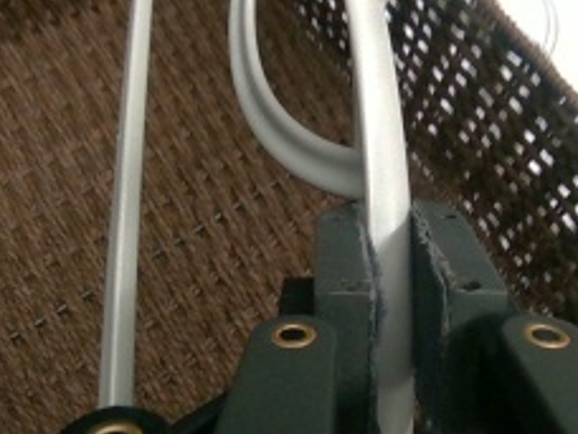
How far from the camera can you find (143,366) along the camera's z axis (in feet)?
0.857

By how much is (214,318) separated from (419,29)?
169mm

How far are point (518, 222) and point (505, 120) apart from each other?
0.055m

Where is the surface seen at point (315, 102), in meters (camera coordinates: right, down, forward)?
(0.016, -0.066, 0.318)

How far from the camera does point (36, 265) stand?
0.275 m

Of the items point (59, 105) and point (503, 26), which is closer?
point (503, 26)

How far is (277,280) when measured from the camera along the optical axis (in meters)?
0.279

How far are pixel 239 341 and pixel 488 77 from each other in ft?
0.543

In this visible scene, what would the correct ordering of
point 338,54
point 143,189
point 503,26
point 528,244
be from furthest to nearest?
point 338,54
point 143,189
point 528,244
point 503,26

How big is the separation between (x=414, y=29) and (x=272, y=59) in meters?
0.099

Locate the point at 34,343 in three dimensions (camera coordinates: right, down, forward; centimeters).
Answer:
(-11.5, 5.8, 26.2)

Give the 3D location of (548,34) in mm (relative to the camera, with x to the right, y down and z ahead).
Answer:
(185, -130, 374)

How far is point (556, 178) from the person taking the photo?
22.1cm

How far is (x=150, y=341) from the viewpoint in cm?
26.5

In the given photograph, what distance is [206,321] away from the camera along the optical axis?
0.270 metres

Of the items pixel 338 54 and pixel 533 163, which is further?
pixel 338 54

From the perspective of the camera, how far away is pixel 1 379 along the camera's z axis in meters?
0.255

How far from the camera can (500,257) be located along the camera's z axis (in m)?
0.284

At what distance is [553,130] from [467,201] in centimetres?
8.3

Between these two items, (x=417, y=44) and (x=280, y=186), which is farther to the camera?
(x=280, y=186)

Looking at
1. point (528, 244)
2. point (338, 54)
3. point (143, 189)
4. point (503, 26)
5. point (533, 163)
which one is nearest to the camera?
point (503, 26)

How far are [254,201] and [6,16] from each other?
0.181m

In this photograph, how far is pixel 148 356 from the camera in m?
0.263
